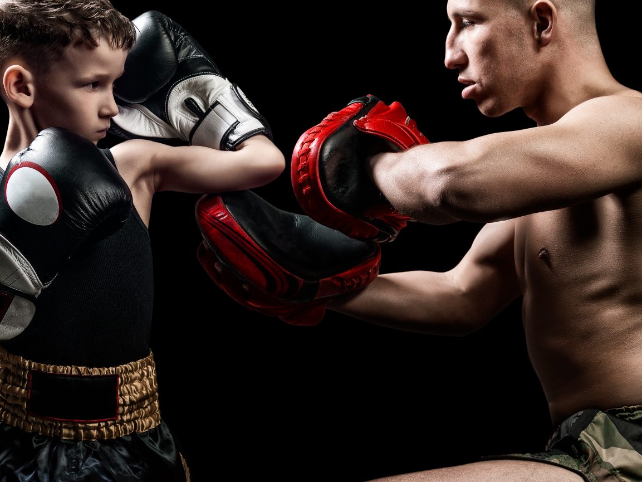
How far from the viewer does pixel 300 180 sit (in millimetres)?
3088

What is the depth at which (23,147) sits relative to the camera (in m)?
3.10

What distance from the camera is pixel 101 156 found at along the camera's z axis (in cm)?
294

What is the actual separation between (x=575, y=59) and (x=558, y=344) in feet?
2.39

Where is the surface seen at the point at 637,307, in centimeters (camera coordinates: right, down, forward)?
(77, 16, 309)

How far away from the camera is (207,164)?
3.18m

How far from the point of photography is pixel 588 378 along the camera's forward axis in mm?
3125

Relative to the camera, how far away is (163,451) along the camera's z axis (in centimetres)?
314

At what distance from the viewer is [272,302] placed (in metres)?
3.49

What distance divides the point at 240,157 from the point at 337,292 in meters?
0.54

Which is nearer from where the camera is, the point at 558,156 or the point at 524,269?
the point at 558,156

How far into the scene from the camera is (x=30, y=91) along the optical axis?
302cm

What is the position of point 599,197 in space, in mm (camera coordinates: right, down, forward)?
(674, -105, 3059)

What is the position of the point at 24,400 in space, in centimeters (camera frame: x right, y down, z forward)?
(-72, 39, 305)

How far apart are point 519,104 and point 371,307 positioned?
0.75 metres

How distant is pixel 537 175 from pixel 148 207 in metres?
0.98

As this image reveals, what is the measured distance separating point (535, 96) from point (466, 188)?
547 millimetres

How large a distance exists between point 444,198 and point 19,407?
1148 millimetres

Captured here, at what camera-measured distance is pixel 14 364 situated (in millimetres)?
3064
